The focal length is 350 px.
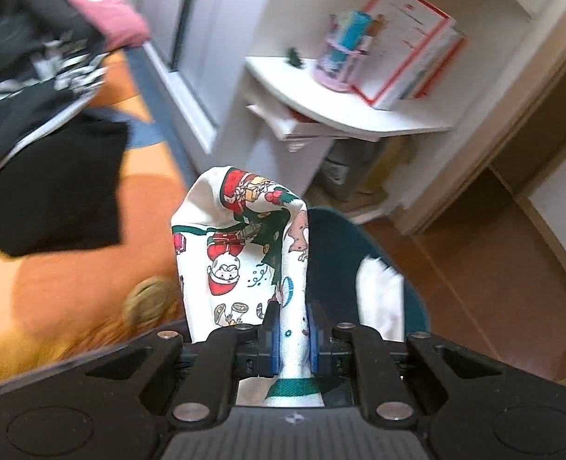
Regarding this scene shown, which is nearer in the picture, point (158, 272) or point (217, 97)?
point (158, 272)

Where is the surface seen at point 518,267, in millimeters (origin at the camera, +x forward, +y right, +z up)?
(1310, 1067, -172)

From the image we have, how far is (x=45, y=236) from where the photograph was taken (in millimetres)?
312

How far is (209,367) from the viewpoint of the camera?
75mm

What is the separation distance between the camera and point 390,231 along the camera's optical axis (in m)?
1.129

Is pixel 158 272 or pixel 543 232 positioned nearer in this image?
pixel 158 272

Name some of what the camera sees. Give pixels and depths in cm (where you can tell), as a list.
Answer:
- tissue [383,298]
- orange bed [54,293]: 30.7 cm
- bin [335,252]: 46.1 cm

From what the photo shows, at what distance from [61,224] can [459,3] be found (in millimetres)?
988

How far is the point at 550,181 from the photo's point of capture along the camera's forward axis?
1.486 metres

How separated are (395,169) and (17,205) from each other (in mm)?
1004

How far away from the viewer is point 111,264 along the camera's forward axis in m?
0.348

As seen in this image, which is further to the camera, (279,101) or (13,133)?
(279,101)

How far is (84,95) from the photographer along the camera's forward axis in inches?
14.92

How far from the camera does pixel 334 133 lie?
2.365ft

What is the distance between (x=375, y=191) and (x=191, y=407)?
3.508ft

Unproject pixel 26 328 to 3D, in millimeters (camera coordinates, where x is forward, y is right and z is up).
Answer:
(282, -272, -104)

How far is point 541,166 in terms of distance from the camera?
150.6 centimetres

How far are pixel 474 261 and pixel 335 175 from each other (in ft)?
2.335
